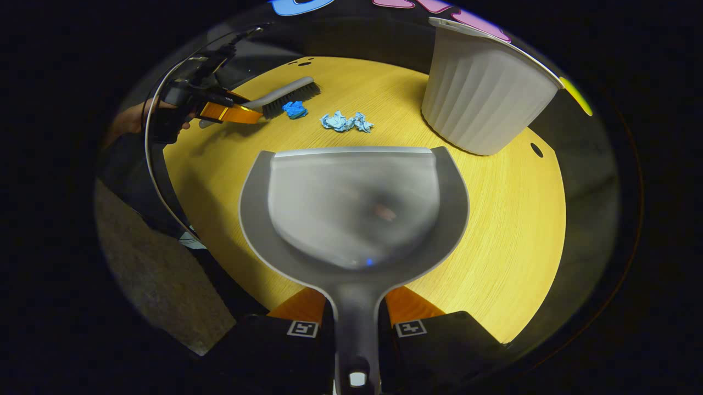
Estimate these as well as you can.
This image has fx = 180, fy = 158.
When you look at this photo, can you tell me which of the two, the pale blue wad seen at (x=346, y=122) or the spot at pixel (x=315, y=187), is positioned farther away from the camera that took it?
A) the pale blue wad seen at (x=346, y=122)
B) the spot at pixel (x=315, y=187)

A) the pale blue wad seen at (x=346, y=122)

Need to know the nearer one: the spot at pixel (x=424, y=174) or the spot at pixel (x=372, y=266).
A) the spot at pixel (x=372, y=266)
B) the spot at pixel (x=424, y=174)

A) the spot at pixel (x=372, y=266)

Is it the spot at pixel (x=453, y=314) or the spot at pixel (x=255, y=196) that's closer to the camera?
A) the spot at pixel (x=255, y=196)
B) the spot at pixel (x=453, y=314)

B) the spot at pixel (x=453, y=314)

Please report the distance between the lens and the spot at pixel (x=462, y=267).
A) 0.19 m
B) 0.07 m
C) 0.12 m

A) 0.19 m

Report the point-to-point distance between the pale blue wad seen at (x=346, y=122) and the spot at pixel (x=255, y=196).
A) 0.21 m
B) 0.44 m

A) 0.21 m

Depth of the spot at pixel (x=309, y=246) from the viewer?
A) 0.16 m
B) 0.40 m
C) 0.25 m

A) 0.16 m

